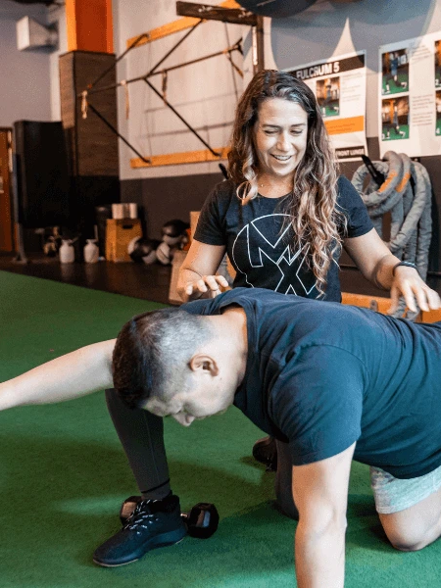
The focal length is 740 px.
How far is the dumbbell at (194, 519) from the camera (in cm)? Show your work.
Edge pixels: (121, 507), (218, 523)
Real size ~ 24.9 cm
Size in the image = sqrt((218 - 121)**2 + (523 - 507)**2) = 98 px
Distance from the camera = focal length * real size / size in the image = 740 * 24.9 / 98 = 188.0 cm
